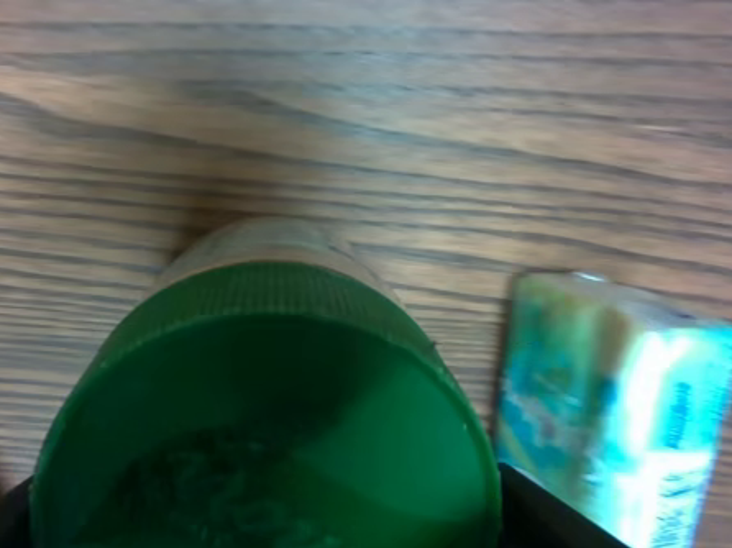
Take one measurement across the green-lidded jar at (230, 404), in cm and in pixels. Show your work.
Physical span: about 5.2 cm
Edges: (66, 404), (468, 404)
Span in pixels = 468 - 66 = 402 px
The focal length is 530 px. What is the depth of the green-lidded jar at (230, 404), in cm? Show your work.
Depth = focal length * physical span / span in pixels = 530 * 5.2 / 402 = 6.9 cm
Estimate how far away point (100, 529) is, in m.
0.070
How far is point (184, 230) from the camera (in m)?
0.146
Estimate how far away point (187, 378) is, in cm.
6.7
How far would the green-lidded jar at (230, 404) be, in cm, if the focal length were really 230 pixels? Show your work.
Depth = focal length * physical span / span in pixels = 230 * 5.2 / 402 = 3.0 cm
